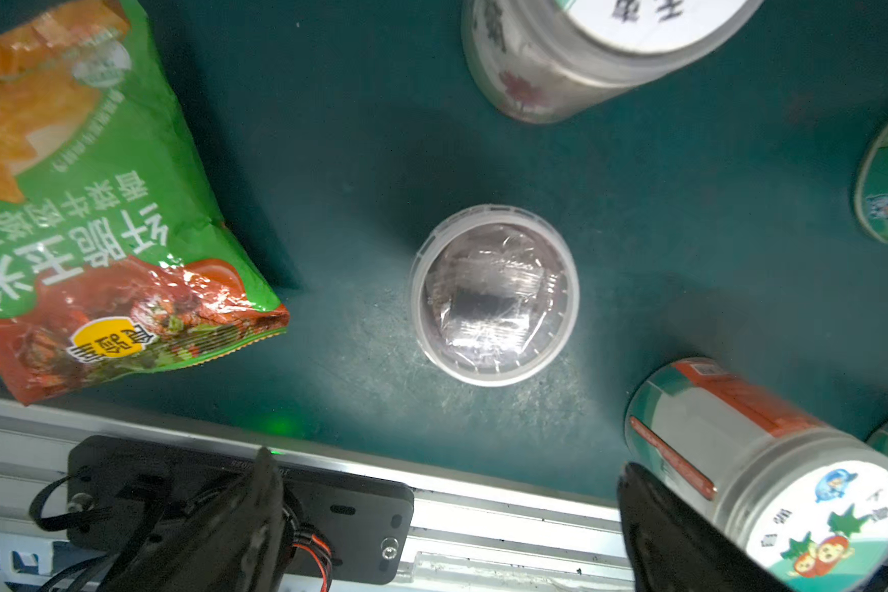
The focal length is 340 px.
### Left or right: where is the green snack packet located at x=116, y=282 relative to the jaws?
left

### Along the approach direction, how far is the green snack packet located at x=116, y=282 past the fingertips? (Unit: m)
about 0.066 metres

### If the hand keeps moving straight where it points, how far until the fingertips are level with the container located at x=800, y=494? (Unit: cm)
about 2.9 centimetres

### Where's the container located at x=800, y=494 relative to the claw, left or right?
right

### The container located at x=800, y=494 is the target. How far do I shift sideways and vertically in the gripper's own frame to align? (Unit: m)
right 0.148 metres / down 0.050 metres

